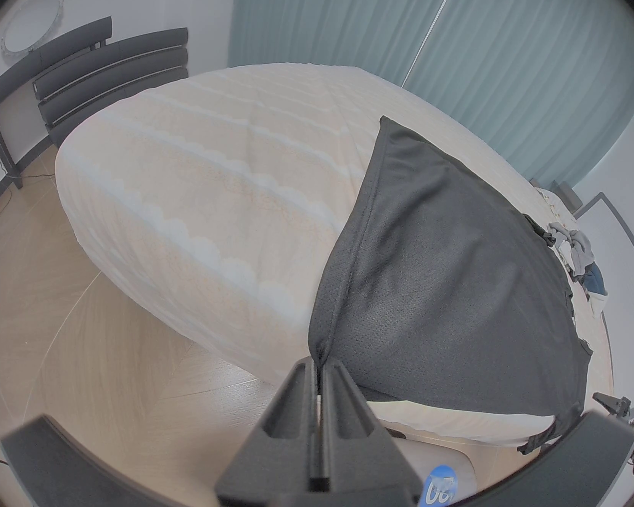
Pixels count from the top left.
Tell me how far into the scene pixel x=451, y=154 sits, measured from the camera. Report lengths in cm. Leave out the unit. 38.4
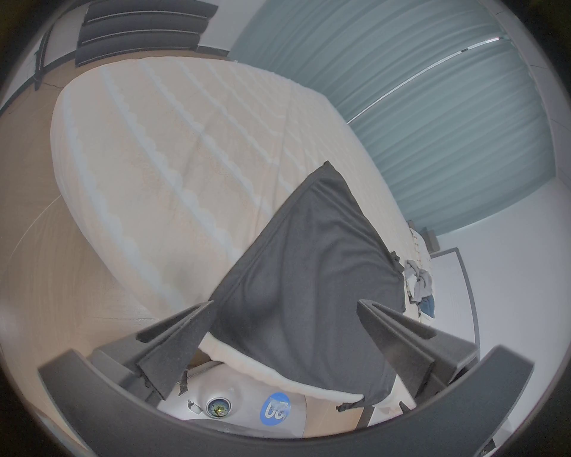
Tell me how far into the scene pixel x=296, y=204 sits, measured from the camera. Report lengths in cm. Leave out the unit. 24.6
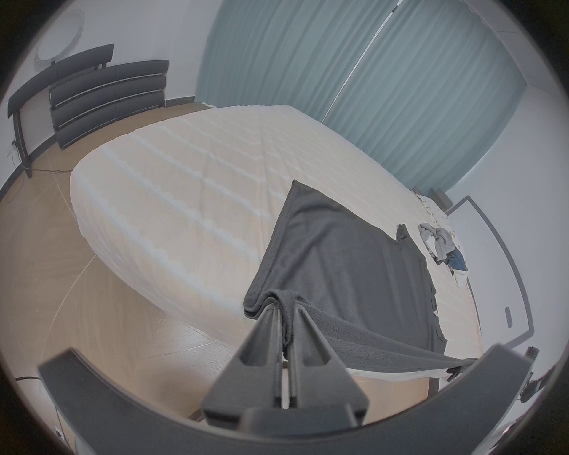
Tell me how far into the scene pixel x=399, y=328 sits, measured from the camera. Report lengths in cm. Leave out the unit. 23.8
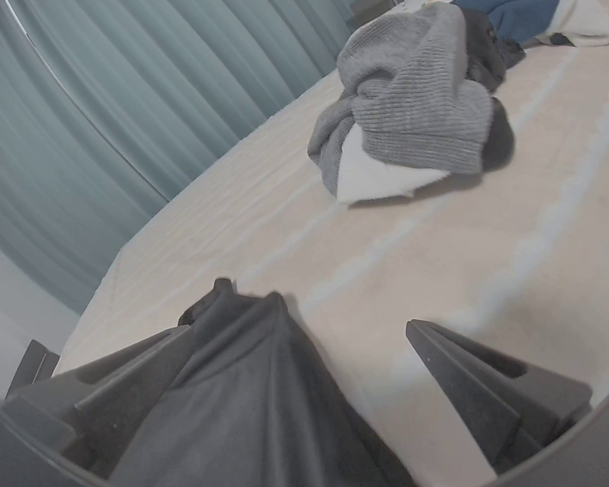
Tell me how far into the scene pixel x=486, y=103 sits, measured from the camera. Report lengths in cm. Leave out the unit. 11.2
